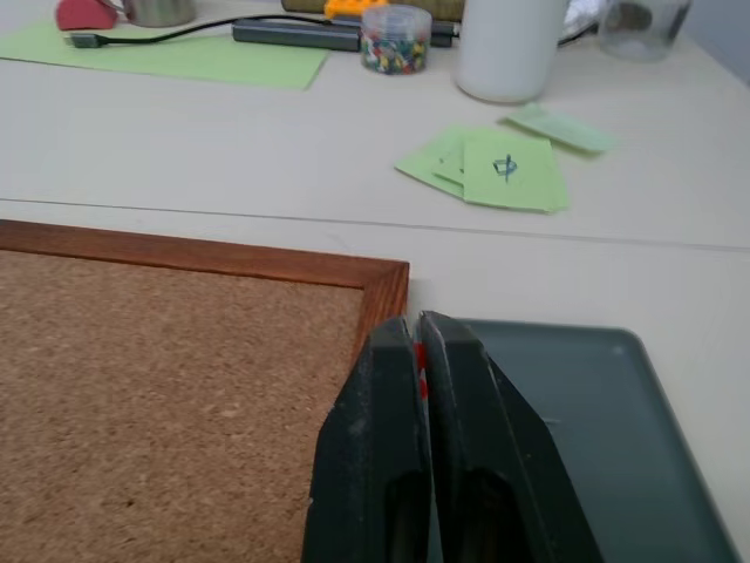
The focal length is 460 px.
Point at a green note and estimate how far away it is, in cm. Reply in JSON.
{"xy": [566, 129], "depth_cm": 32.7}
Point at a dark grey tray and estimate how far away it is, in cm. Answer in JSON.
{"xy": [602, 378], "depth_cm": 17.2}
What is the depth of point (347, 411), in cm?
6.9
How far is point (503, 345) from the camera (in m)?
0.18
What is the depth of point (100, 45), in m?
0.38
